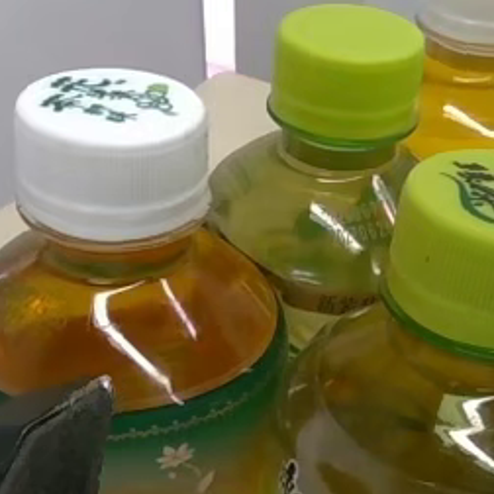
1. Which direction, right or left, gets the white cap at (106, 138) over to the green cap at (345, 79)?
Right.
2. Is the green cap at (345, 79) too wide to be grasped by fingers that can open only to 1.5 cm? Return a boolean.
True
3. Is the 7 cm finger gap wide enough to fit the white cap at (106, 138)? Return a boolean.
True
